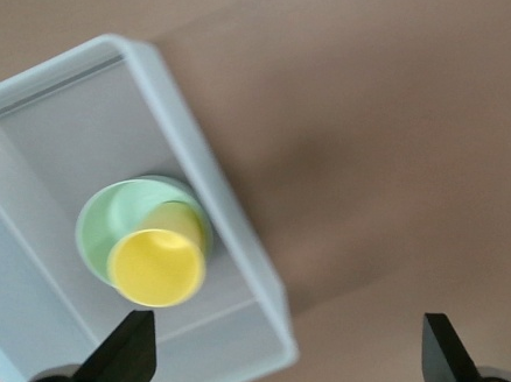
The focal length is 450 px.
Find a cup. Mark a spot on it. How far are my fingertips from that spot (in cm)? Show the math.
Where the fingertips would meet: pixel (291, 320), depth ≈ 16.4 cm
Cup: pixel (156, 268), depth ≈ 40.7 cm
Ahead = object depth - fingertip depth = 40.7 - 16.4 = 24.3 cm
Right of the fingertips ≈ -13.7 cm
Down from the fingertips ≈ 4.5 cm
Total distance = √(ahead² + right² + down²) = √(24.3² + (-13.7)² + 4.5²) = 28.3 cm
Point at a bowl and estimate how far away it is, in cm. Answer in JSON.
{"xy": [100, 221], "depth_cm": 44.5}
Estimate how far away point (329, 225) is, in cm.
48.9
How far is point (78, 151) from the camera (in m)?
0.441
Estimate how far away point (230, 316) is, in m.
0.504
